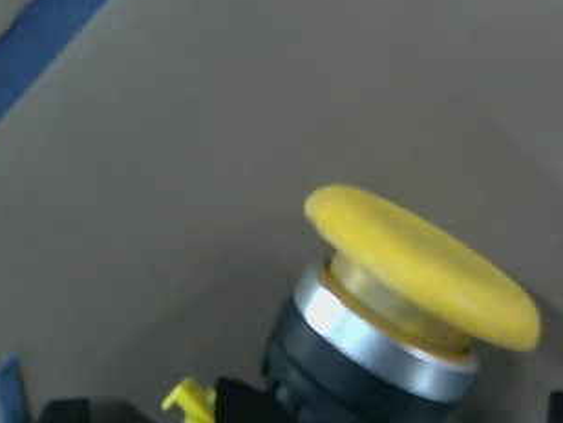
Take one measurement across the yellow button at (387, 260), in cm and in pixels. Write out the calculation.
Real size ≈ 3.7 cm
Edges: (305, 209), (530, 349)
Size in the image = √((530 − 305)² + (349 − 209)²) = 265 px
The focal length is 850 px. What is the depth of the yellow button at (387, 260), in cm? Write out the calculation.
Distance = focal length × real size / size in the image = 850 × 3.7 / 265 = 11.9 cm
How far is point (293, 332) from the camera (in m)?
0.12
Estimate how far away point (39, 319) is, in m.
0.15
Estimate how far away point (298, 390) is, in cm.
12.2
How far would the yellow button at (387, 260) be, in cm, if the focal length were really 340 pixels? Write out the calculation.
Distance = focal length × real size / size in the image = 340 × 3.7 / 265 = 4.7 cm
